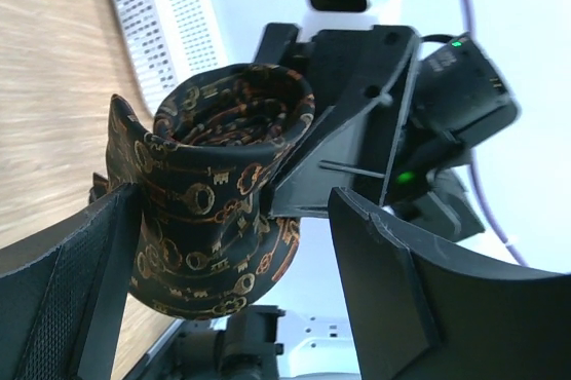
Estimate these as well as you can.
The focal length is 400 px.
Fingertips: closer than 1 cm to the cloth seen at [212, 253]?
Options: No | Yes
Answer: No
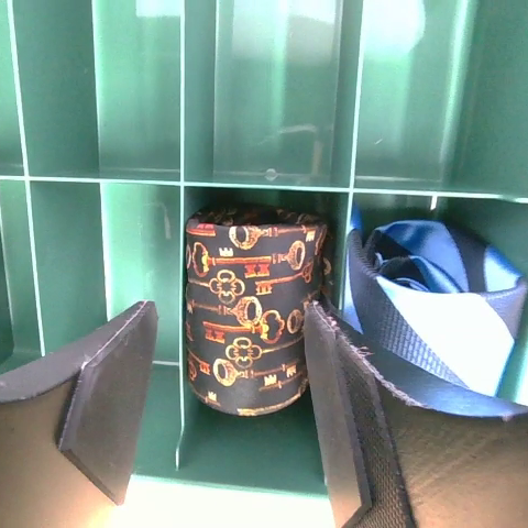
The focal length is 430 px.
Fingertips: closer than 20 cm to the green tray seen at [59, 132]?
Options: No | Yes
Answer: Yes
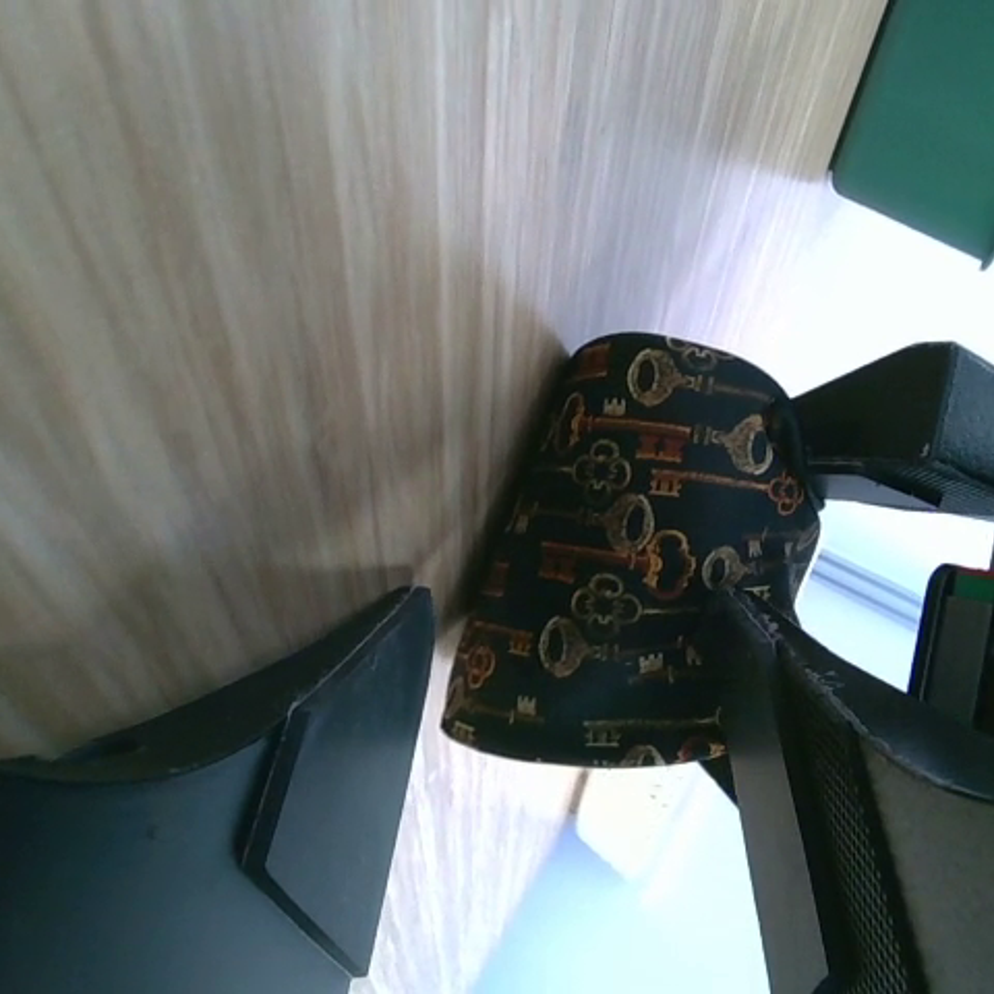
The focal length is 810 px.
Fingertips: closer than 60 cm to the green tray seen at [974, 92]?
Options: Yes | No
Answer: Yes
